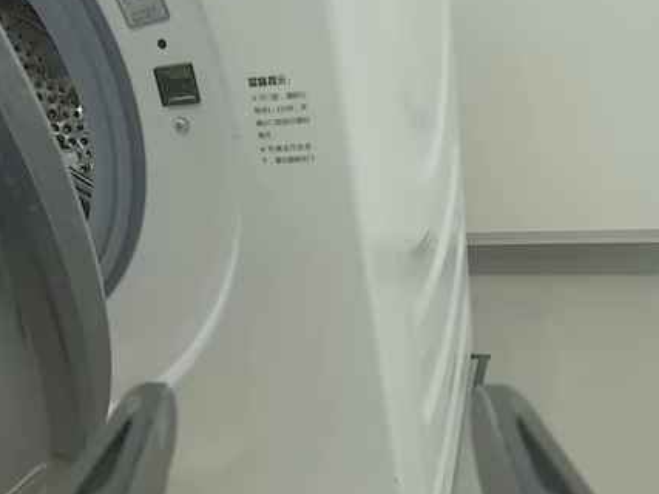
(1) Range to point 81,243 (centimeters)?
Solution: Approximately 25.1 centimeters.
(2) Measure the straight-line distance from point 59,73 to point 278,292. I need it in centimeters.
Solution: They're about 14.8 centimeters apart.
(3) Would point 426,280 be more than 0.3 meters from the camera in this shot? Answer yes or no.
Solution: Yes.
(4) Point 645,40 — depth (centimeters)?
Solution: Approximately 77.4 centimeters.
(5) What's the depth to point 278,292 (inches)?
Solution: Estimated at 14.9 inches.
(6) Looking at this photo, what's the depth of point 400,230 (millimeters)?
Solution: It's 417 millimeters away.
